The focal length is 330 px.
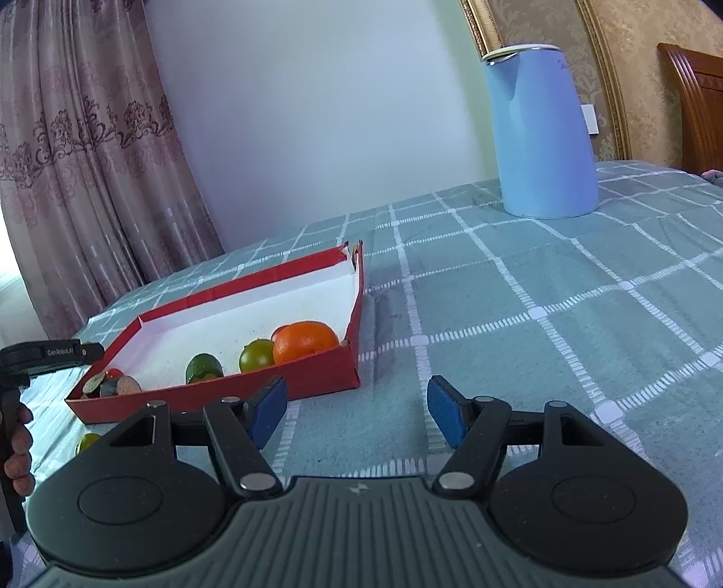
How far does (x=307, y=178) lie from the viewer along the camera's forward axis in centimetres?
117.6

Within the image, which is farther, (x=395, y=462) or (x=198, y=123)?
(x=198, y=123)

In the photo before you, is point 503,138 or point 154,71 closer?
point 503,138

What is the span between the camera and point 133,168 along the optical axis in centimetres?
103.9

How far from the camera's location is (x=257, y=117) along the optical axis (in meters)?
1.10

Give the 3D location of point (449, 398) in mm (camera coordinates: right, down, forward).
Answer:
(30, 31, 104)

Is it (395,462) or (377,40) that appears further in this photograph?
(377,40)

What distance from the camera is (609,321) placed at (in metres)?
0.18

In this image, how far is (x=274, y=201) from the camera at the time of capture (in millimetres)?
1262

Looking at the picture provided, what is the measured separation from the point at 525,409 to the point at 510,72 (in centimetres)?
38.1

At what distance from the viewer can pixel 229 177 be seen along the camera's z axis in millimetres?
1260

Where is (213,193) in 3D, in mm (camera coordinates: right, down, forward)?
(-620, -470, 1320)

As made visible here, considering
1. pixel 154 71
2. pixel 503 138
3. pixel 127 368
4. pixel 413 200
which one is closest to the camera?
pixel 127 368

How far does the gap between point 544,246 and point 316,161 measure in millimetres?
997

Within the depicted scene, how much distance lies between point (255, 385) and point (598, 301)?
0.25 metres

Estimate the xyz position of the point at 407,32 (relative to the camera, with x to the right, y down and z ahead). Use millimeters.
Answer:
(162, -854, 815)

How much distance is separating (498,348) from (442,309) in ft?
0.23

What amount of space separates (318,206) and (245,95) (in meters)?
0.54

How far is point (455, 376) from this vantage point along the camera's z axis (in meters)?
0.20

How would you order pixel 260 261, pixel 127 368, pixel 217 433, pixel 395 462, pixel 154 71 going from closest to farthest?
pixel 217 433
pixel 395 462
pixel 127 368
pixel 260 261
pixel 154 71

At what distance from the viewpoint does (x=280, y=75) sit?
99.7cm

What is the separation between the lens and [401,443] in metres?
0.16

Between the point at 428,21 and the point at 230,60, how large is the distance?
74.9 cm
